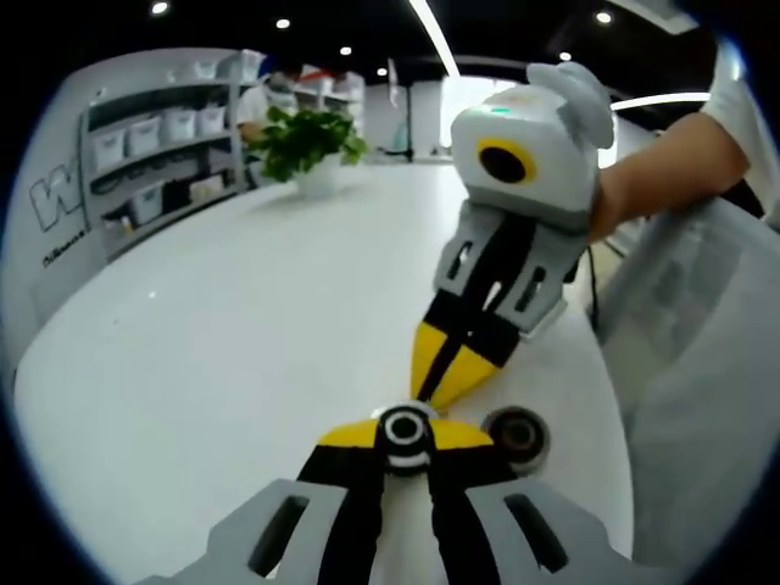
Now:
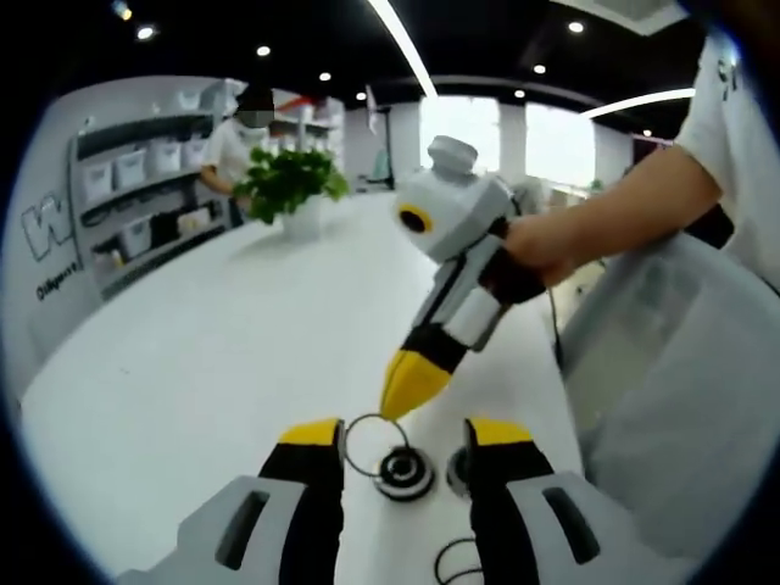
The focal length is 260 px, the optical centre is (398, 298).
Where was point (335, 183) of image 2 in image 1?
[355, 143]
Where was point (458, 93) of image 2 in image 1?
[482, 74]
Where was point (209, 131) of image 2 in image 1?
[225, 99]
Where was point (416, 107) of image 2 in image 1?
[438, 86]
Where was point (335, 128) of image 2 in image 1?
[354, 102]
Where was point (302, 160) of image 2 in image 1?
[321, 119]
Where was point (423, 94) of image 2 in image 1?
[445, 73]
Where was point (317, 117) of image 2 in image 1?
[336, 90]
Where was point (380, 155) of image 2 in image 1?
[400, 128]
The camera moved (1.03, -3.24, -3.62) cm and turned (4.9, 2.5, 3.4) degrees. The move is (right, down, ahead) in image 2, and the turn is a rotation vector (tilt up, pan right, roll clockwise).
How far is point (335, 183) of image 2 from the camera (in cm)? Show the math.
Same point in image 1: (355, 143)
Lens distortion: too large to triangulate
Depth ≈ 70.4 cm
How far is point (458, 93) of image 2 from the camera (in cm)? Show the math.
Same point in image 1: (482, 74)
Lens distortion: too large to triangulate
Depth ≈ 381.6 cm
